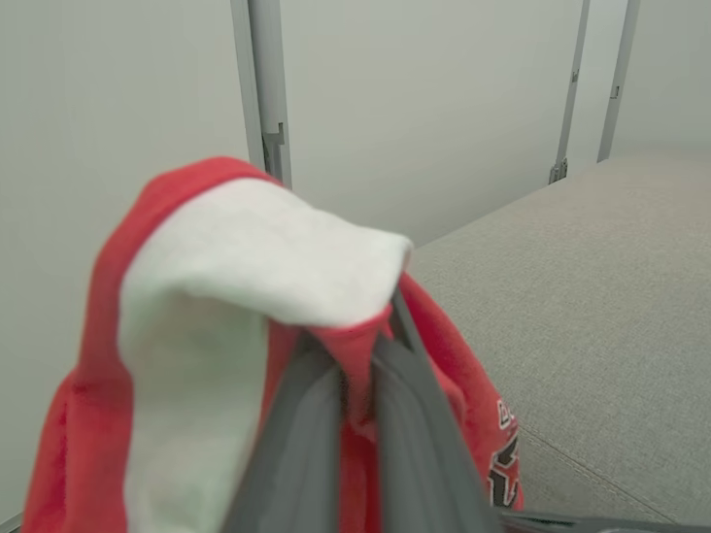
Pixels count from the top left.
the spot at (678, 201) range from camera	0.740 m.
depth reading for the spot at (367, 90)	0.828 m.
the spot at (592, 153) distance from viewpoint	1.372 m.
